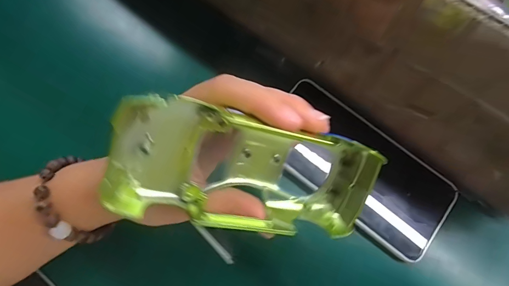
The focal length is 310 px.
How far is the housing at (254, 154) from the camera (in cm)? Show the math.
Edges: (108, 152), (375, 179)
Physical size ≈ 13.8 cm
Size in the image = √((375 − 108)² + (179 − 152)²) = 268 px
Distance from the camera = focal length × physical size / size in the image = 310 × 13.8 / 268 = 16.0 cm
